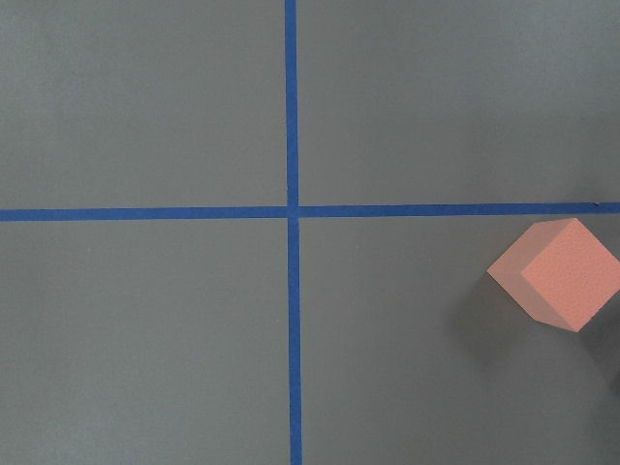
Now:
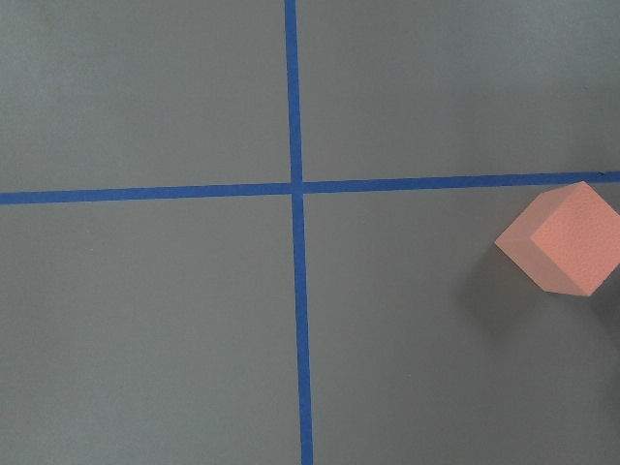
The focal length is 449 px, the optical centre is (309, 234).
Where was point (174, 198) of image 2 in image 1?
[171, 219]
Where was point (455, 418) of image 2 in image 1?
[443, 443]
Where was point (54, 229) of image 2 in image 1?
[52, 247]
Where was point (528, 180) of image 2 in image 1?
[522, 210]
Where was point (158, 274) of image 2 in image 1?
[154, 294]
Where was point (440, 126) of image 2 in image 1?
[436, 153]
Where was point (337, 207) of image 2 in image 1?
[332, 232]
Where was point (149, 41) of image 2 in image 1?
[149, 61]
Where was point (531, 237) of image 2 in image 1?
[522, 272]
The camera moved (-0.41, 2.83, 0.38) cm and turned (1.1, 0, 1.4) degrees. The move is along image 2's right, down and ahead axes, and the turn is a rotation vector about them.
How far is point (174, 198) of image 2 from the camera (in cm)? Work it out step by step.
Match in image 1: (171, 219)
Lens distortion: small
Corrected for the turn = (171, 219) rotated by (-1.1, 0, -1.4) degrees = (171, 231)
Shift in y = 231 - 198 = 33 px
Pixels from centre = 231 - 234 = -3 px
Depth = (focal length × move down - pixels from centre × move ahead) / shift = (449 × 2.83 - (-3) × 0.38) / 33 = (1270.67 - (-1.14)) / 33 = 1271.81 / 33 = 38.5 cm
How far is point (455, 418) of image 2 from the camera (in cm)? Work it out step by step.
Match in image 1: (443, 443)
Lens distortion: small
Corrected for the turn = (443, 443) rotated by (-1.1, 0, -1.4) degrees = (449, 450)
Shift in y = 450 - 418 = 32 px
Pixels from centre = 450 - 234 = 216 px
Depth = (focal length × move down - pixels from centre × move ahead) / shift = (449 × 2.83 - 216 × 0.38) / 32 = (1270.67 - 82.08) / 32 = 1188.59 / 32 = 37.1 cm
